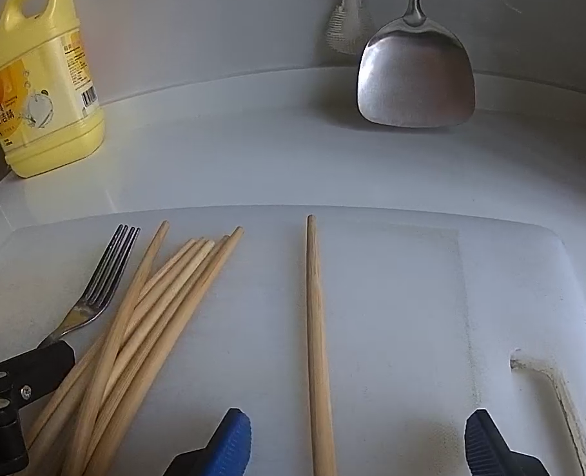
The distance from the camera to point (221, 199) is 0.252 meters.
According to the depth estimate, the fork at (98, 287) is 0.185 meters from the camera.
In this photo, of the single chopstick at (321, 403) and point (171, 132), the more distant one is point (171, 132).
